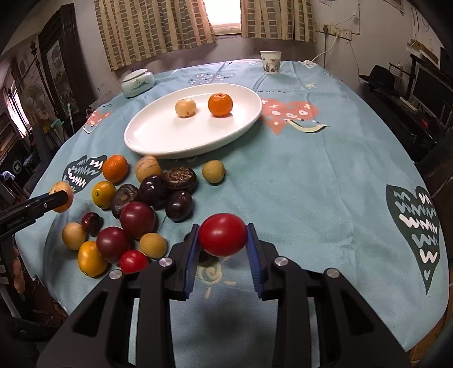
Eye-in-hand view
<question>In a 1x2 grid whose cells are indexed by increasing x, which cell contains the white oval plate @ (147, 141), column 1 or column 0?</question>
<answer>column 0</answer>
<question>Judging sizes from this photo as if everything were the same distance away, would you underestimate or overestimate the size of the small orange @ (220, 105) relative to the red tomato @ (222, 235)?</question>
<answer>underestimate</answer>
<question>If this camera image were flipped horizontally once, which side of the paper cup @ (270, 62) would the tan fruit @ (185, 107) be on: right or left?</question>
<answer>right</answer>
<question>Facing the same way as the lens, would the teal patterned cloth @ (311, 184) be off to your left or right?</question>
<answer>right</answer>
